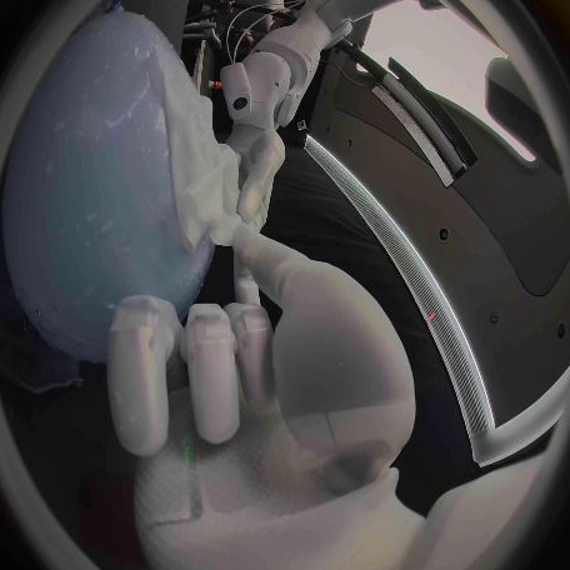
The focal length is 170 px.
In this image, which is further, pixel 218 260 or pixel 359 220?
pixel 359 220

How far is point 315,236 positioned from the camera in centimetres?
115.9

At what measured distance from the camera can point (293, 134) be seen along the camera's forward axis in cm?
222.8

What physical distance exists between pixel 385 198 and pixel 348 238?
0.575 metres

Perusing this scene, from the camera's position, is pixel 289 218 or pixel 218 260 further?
pixel 289 218

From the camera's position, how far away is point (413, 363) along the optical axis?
0.902 m

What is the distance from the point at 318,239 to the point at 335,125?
1.586 m

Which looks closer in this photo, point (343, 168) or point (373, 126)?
point (373, 126)

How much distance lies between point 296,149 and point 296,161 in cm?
55.5

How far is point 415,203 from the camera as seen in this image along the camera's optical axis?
3.705 ft

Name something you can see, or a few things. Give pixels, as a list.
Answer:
- balloon [91, 175]
- mask [215, 175]

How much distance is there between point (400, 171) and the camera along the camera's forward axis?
1.195 metres

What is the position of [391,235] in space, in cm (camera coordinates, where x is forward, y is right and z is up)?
(138.3, 100.3, 37.2)

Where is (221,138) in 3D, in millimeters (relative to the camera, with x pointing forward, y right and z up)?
(1652, -744, 1418)

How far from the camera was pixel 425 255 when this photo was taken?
1115mm

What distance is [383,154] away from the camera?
1311mm

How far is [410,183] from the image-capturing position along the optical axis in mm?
1136

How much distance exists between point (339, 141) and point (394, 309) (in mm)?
1720
